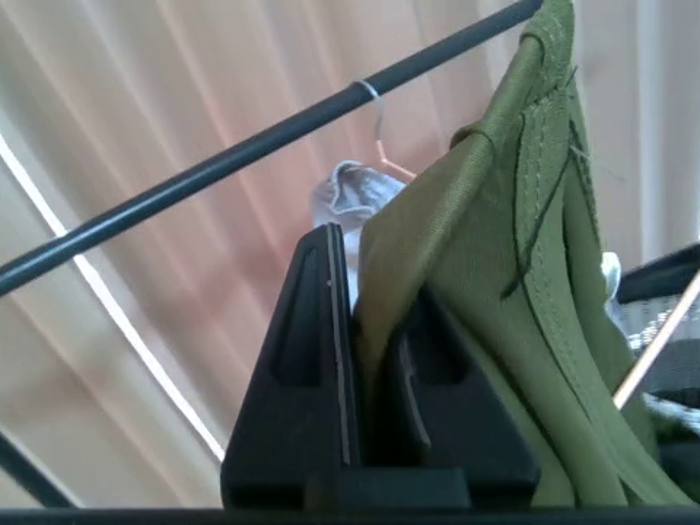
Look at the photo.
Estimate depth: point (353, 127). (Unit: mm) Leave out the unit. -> 787
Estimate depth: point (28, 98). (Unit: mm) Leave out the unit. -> 554
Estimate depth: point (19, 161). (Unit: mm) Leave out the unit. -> 564
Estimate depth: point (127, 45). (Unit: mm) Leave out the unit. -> 587
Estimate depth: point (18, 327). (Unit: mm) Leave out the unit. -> 643
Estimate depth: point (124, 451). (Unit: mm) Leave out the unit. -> 808
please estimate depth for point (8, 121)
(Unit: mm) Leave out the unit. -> 545
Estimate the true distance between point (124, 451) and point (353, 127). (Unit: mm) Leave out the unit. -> 692
